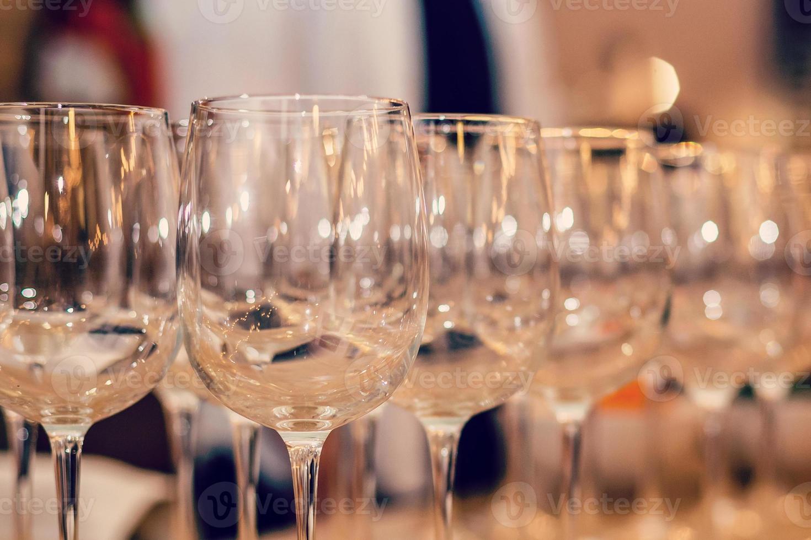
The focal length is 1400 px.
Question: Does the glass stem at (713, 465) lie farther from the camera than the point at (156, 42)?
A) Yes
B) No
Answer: B

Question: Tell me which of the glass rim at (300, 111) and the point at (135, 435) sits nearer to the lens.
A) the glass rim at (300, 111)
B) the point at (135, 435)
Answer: A

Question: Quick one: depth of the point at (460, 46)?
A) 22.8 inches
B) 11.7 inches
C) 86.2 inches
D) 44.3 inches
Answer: D

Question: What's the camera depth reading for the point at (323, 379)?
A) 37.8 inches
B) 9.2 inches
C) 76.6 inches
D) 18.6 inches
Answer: D

